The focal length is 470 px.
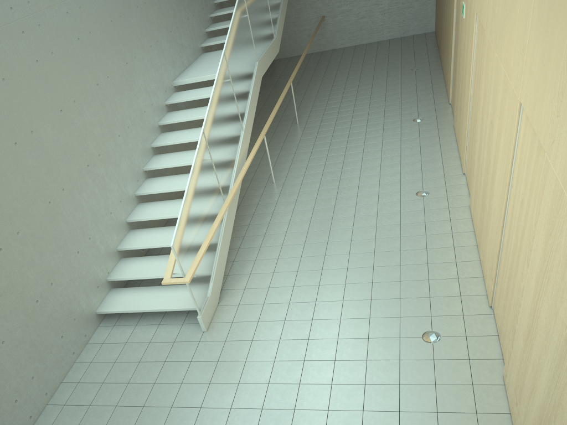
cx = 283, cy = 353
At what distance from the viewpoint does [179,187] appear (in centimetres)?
675

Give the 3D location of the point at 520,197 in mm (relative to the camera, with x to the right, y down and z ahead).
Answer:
(1856, -1219, 3688)

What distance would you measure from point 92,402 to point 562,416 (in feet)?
14.4

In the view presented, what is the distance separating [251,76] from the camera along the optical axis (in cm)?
735

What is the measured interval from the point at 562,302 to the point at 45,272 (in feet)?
16.3

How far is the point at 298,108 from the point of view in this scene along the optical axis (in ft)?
35.0

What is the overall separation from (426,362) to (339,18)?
12986mm

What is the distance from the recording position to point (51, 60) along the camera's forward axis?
17.5ft

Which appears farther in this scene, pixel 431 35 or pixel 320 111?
pixel 431 35

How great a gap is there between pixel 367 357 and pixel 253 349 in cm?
125

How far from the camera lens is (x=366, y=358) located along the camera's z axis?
4.77 m

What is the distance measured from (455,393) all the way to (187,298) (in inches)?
131

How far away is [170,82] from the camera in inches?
316

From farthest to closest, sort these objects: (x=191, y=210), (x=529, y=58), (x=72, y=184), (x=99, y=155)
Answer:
(x=99, y=155) → (x=72, y=184) → (x=191, y=210) → (x=529, y=58)

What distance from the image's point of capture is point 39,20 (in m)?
5.16

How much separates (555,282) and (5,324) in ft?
15.6

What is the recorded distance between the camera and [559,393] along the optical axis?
8.81ft

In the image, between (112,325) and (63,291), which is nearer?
(63,291)

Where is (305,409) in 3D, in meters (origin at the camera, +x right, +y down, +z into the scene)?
(0.21, 0.53, 4.45)

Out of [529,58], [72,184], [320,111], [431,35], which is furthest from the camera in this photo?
[431,35]

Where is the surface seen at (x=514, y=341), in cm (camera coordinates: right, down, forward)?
(187, -10, 382)

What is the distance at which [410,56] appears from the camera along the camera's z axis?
11.9 metres

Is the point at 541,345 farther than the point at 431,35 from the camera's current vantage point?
No
